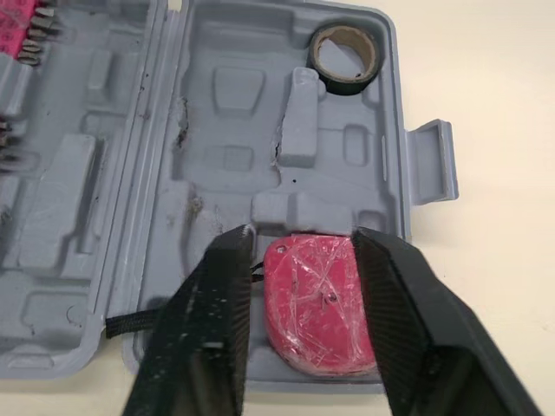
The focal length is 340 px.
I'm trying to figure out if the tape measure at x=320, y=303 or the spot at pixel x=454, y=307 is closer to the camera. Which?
Closer: the spot at pixel x=454, y=307
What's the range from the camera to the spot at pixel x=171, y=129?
Close to 16.0 centimetres.
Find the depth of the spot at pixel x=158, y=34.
Roughly 16.9 centimetres from the viewpoint.
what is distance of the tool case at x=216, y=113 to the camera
Its depth is about 17.5 centimetres.
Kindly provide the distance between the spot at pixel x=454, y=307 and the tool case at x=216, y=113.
My estimate is 14.7 centimetres.
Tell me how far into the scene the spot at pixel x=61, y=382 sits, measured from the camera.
I'd estimate 13.4 centimetres.
